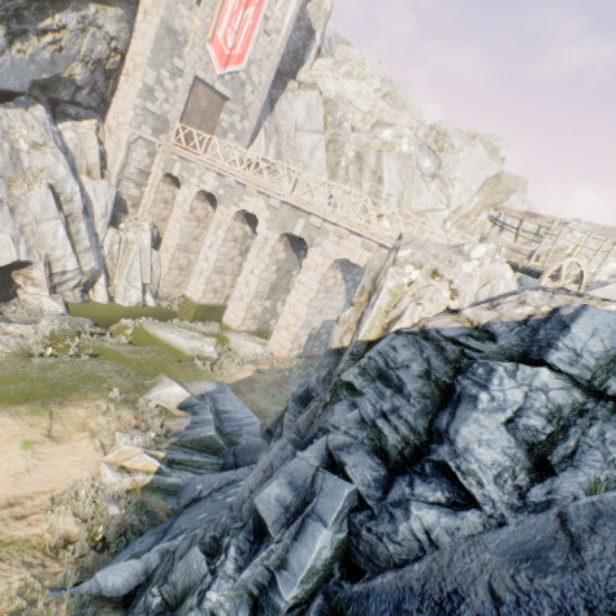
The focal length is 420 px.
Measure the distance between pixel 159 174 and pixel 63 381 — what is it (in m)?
15.5

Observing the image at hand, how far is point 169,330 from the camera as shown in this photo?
16.6 meters

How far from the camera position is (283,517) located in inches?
200

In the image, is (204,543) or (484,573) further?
(204,543)

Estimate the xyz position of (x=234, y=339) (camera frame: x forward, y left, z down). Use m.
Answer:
(19.23, 3.50, 1.50)

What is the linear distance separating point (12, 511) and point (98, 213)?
51.6 feet

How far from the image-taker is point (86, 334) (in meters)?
14.8

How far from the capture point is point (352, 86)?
34786 millimetres

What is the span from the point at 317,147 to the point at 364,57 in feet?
37.9

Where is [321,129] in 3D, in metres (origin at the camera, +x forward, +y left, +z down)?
(33.00, -0.93, -14.02)

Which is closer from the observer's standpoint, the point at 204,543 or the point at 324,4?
the point at 204,543

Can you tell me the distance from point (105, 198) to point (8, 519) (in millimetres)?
16652

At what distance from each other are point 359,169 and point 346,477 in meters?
32.9

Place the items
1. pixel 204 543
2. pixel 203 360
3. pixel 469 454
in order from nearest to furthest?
1. pixel 469 454
2. pixel 204 543
3. pixel 203 360

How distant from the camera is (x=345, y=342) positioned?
813cm

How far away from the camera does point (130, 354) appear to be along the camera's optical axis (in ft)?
48.0

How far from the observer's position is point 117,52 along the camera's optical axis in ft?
66.2

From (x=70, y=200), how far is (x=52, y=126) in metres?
3.45

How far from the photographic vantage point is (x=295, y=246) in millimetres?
21037

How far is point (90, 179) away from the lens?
772 inches

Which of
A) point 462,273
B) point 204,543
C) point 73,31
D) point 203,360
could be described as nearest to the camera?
point 204,543

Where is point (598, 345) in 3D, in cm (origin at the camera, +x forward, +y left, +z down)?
(494, -318, 41)
